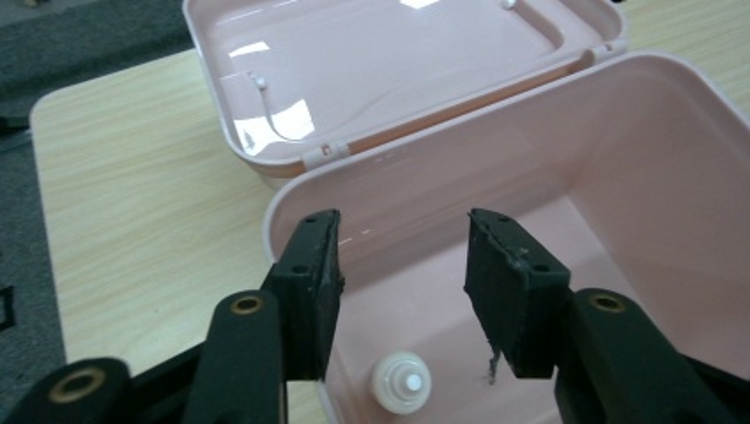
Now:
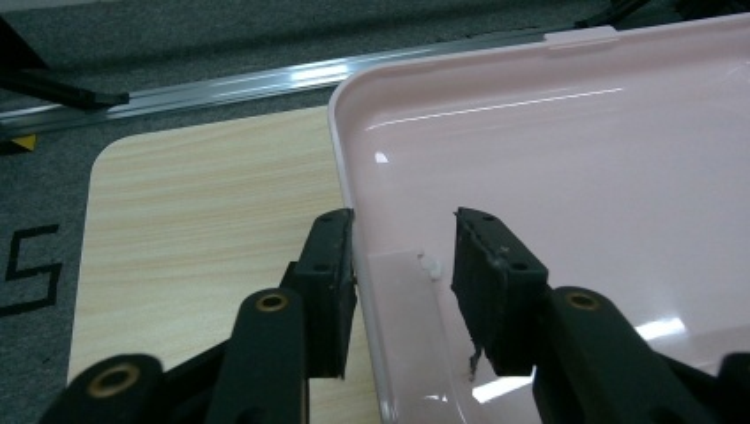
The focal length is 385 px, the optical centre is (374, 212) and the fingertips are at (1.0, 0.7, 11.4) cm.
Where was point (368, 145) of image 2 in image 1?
[223, 35]
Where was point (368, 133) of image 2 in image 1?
[219, 26]
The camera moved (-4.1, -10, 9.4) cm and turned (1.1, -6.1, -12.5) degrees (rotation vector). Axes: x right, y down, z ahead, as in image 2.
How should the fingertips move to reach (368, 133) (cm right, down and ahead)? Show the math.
Same point in image 1: (219, 26)
Lens distortion: small
With the camera's turn undone = (219, 26) rotated by (-1.1, 6.1, 12.5) degrees = (306, 17)
Disparity in y = 17 - 133 = -116 px
Pixels from centre = 17 - 212 = -195 px
Depth = (focal length * move down - pixels from centre * move ahead) / disparity = (385 * (-10) - (-195) * 9.4) / (-116) = (-3850 - (-1833)) / (-116) = -2017 / (-116) = 17.4 cm
Right of the camera = (x - centre x) * depth / focal length = (368 - 374) * 17.4 / 385 = -0.3 cm
Down from the camera = (y - centre y) * depth / focal length = (133 - 212) * 17.4 / 385 = -3.6 cm
Offset = (right, down, depth) - fingertips = (-0.3, -3.6, 17.4) - (1.0, 0.7, 11.4) = (-1.3, -4.3, 6.0) cm
Between the fingers? no
